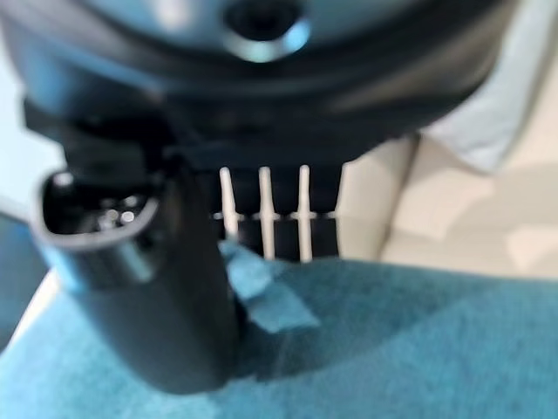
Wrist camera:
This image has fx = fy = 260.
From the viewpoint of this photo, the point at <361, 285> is 9.1 cm away.
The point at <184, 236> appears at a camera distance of 6.3 cm.
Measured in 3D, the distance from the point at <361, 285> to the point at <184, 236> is 6.1 cm.
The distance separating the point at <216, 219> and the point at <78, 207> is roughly 6.6 cm.
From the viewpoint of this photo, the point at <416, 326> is 7.8 cm away.
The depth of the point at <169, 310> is 6.7 cm.
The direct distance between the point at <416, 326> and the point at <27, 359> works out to 15.1 cm.
